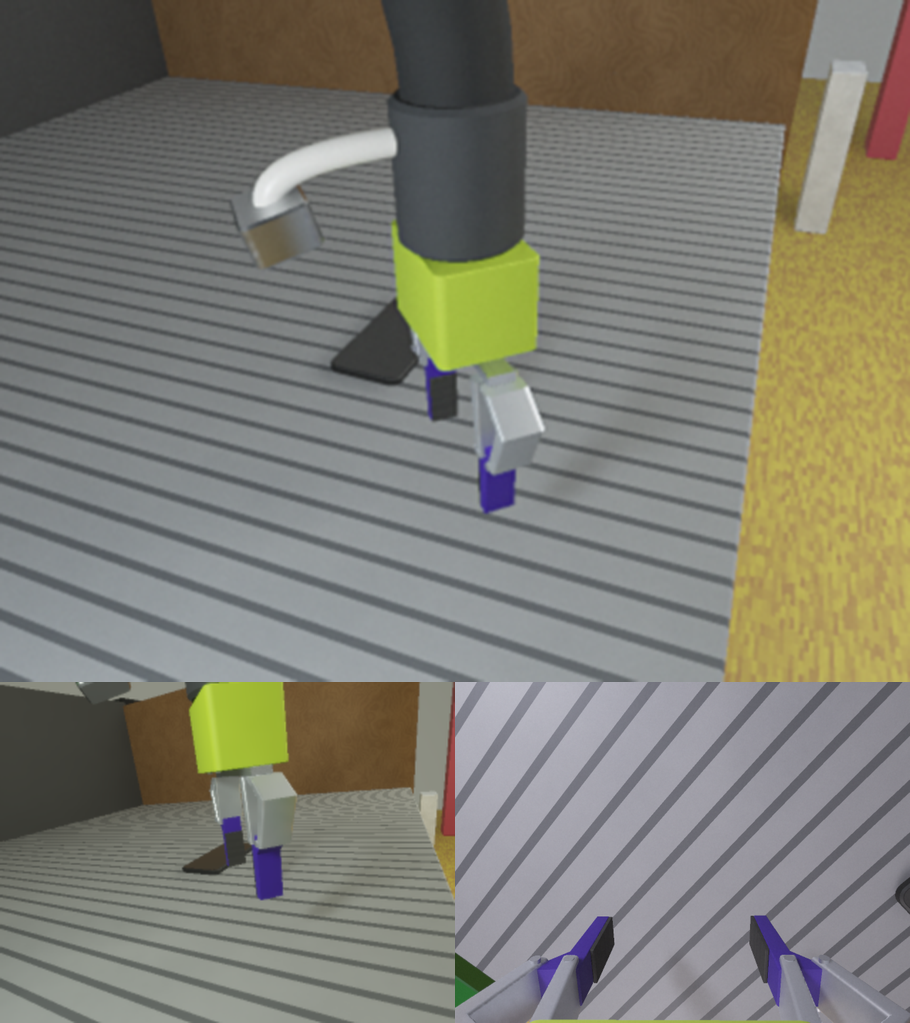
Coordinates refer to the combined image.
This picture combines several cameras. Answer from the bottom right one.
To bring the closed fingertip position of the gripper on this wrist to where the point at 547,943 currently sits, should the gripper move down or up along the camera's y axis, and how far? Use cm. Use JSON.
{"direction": "down", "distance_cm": 2.7}

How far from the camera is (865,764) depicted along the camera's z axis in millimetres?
199

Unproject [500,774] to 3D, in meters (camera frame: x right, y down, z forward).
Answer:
(-0.130, -0.056, 0.210)

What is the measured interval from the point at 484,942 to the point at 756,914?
22.3 centimetres

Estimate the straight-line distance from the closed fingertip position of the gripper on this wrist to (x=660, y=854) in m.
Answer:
0.064

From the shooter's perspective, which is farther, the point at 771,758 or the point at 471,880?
the point at 471,880

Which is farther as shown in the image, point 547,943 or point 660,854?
point 547,943

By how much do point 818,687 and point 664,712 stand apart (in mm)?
100

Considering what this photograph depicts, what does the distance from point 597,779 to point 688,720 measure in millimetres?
75

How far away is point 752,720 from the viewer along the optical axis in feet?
0.639

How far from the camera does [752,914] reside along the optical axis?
22.8 cm

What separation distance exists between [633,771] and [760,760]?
3.47 inches

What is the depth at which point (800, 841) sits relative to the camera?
213 mm

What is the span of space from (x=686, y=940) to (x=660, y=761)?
0.138 metres

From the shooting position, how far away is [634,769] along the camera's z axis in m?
0.206

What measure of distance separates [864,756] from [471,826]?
11.22 inches

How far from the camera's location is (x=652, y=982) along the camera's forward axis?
246 millimetres

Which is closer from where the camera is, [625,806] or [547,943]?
[625,806]

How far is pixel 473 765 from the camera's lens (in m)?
0.209

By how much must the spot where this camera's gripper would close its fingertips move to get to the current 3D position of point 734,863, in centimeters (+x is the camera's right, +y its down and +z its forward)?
(4.0, -3.9, 4.1)

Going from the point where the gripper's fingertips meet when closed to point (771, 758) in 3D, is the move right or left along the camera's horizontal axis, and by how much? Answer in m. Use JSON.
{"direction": "right", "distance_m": 0.061}

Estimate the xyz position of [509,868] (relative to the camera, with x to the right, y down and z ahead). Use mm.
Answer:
(-133, 12, 227)

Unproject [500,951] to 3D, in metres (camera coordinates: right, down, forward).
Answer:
(-0.152, 0.083, 0.245)

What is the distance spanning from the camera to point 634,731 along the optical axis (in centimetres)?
20.0

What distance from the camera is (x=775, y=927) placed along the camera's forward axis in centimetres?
23.0
